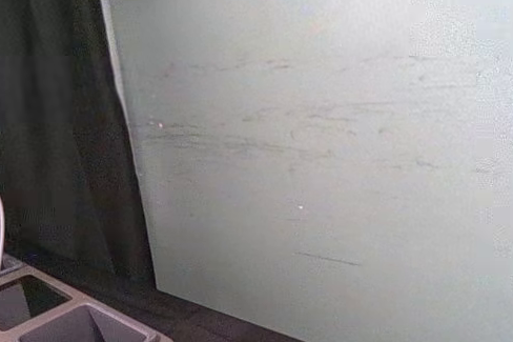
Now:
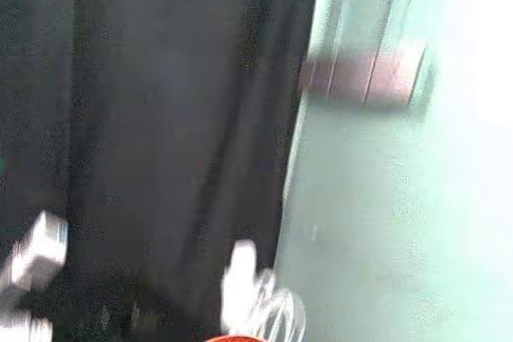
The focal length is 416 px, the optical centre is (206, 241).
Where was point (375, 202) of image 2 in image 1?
[201, 71]
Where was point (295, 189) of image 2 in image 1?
[130, 88]
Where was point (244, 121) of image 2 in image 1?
[41, 25]
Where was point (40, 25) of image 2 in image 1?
out of view
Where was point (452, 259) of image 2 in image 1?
[283, 104]
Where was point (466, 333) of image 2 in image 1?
[316, 174]
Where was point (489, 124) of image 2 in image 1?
out of view
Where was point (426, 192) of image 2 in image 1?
[240, 41]
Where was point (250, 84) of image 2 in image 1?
out of view
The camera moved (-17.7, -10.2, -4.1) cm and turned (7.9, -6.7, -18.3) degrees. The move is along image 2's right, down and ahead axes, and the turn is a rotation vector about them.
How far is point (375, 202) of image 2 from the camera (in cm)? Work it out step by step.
Same point in image 1: (201, 71)
Lens distortion: small
Without the rotation = (201, 71) rotated by (-7.9, 6.7, 18.3) degrees = (291, 147)
Shift in x = 291 − 375 = -84 px
Pixels from centre = 291 − 206 = 85 px
Depth = (focal length × move right − pixels from centre × move ahead) / shift = (416 × (-17.7) − 85 × (-4.1)) / (-84) = (-7363.2 − (-348.5)) / (-84) = -7014.7 / (-84) = 83.5 cm
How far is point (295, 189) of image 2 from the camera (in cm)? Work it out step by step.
Same point in image 1: (130, 88)
Lens distortion: small
Without the rotation = (130, 88) rotated by (-7.9, 6.7, 18.3) degrees = (221, 143)
Shift in x = 221 − 295 = -74 px
Pixels from centre = 221 − 206 = 15 px
Depth = (focal length × move right − pixels from centre × move ahead) / shift = (416 × (-17.7) − 15 × (-4.1)) / (-74) = (-7363.2 − (-61.5)) / (-74) = -7301.7 / (-74) = 98.7 cm
